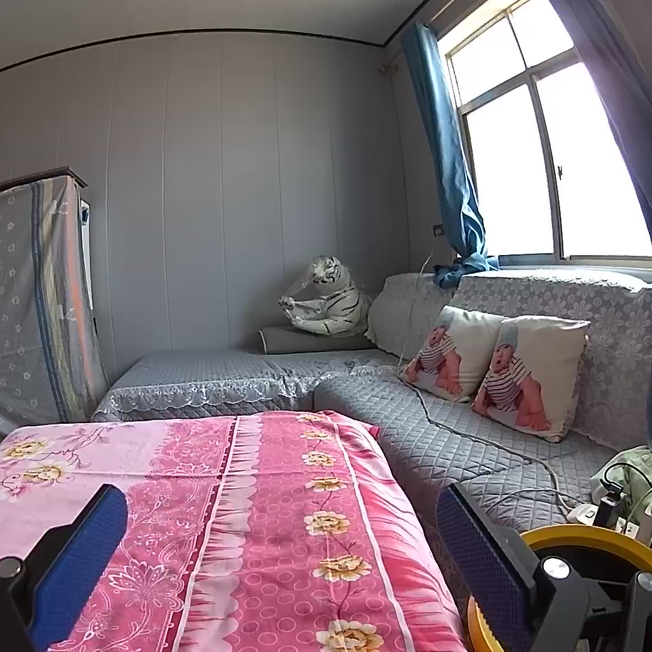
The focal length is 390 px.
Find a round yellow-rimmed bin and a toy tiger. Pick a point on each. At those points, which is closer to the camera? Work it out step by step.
Round yellow-rimmed bin: pixel (563, 539), depth ≈ 34.8 cm
Toy tiger: pixel (337, 307), depth ≈ 241.3 cm
Compare the depths: 34.8 < 241.3
Closer: round yellow-rimmed bin
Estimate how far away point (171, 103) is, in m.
2.14
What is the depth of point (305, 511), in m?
0.43
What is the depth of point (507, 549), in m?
0.07
